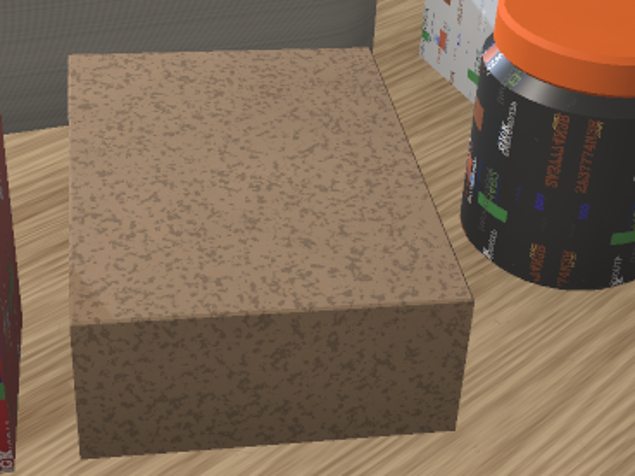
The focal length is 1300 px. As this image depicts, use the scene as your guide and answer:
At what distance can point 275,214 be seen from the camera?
16.11 inches

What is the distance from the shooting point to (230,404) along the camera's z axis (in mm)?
387

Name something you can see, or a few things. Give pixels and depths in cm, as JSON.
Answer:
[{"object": "jar", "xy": [584, 128], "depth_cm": 42.9}]

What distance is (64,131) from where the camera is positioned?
1.799 ft

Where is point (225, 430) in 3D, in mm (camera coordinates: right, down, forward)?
(-28, 58, 392)

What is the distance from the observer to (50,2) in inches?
20.43

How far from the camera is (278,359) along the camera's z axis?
38.0 cm

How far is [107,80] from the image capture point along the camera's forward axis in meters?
0.476

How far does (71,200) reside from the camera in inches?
16.14

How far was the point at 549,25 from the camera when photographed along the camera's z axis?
0.435 m
